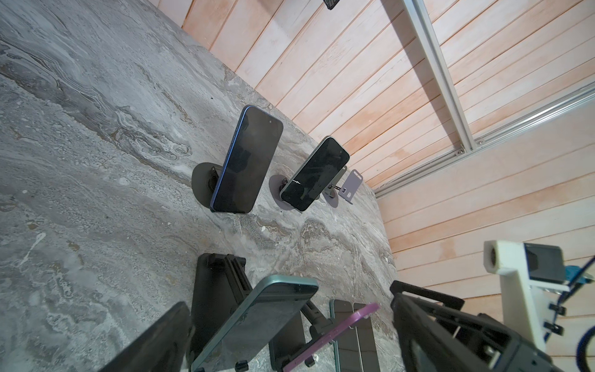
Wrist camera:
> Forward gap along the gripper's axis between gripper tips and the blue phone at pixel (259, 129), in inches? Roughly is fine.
Approx. 9 inches.
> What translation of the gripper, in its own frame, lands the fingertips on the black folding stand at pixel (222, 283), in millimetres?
Left: 95 millimetres, down: 144 millimetres and forward: 136 millimetres.
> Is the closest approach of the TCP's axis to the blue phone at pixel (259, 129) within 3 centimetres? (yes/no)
No.
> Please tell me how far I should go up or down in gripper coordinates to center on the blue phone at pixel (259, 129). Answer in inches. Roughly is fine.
Up: 1 inch.
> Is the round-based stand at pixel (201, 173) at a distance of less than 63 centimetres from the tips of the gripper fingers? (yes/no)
Yes.
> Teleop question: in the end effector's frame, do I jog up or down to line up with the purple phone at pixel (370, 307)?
Down.
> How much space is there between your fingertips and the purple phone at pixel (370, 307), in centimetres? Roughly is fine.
Approx. 20 centimetres.
